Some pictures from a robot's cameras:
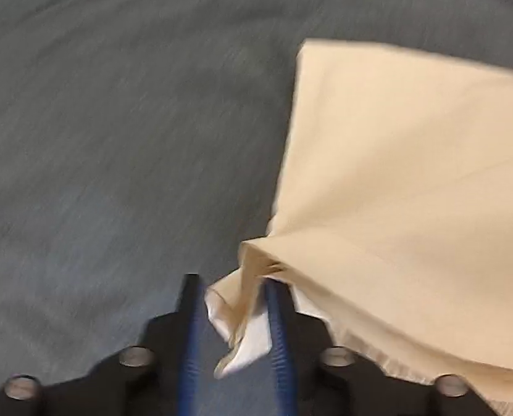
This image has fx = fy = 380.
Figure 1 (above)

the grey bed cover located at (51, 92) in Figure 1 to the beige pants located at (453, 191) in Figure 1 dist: 316 millimeters
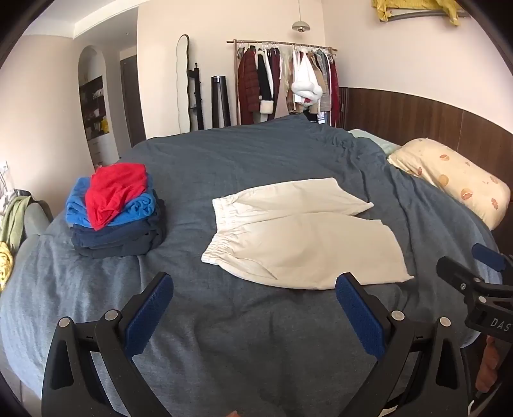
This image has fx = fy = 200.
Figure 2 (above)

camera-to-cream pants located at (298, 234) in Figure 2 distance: 392 millimeters
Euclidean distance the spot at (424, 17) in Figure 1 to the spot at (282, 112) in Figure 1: 137 millimeters
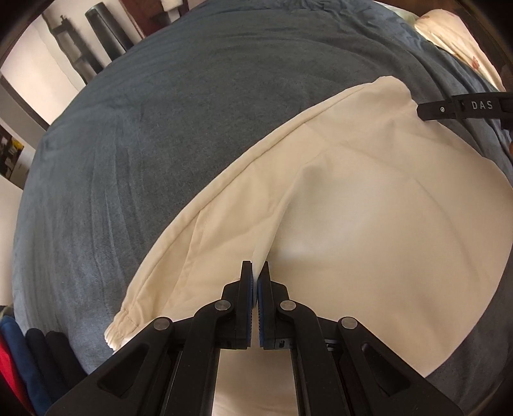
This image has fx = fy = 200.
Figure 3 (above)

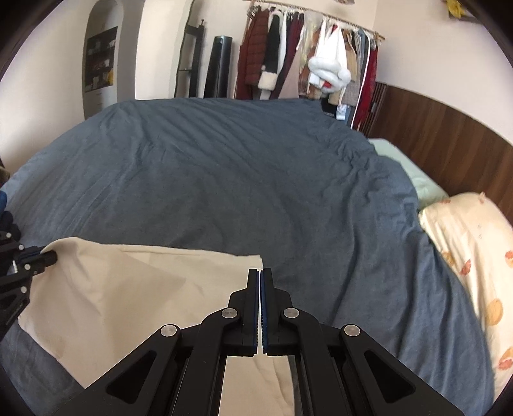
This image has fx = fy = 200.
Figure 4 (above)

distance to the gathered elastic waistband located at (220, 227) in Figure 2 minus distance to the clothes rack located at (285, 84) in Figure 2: -965 millimeters
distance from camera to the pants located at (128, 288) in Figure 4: 208 millimeters
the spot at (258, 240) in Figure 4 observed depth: 315 millimeters
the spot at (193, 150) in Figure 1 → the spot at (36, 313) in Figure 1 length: 151 millimeters
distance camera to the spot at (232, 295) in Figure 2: 313 millimeters
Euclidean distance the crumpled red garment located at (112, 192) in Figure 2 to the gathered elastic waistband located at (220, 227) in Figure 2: 272 millimeters
